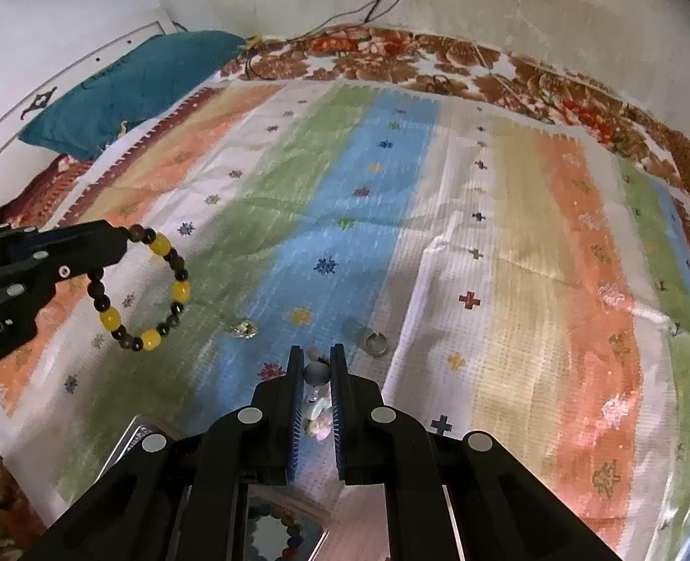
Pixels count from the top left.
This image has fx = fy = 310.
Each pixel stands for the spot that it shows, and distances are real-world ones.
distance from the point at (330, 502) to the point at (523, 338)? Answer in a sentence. In the real scene, the point at (330, 502) and the point at (523, 338) are separated by 20.9 centimetres, point to point.
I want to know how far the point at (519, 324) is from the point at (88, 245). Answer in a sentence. distance from the point at (519, 324) to the point at (88, 245) is roughly 31.4 centimetres
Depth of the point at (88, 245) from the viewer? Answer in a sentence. By my estimate, the point at (88, 245) is 10.0 centimetres from the camera.
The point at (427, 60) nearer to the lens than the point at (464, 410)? nope
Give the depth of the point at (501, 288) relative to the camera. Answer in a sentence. The z-distance from the camera to the point at (501, 288) is 27.1 centimetres.
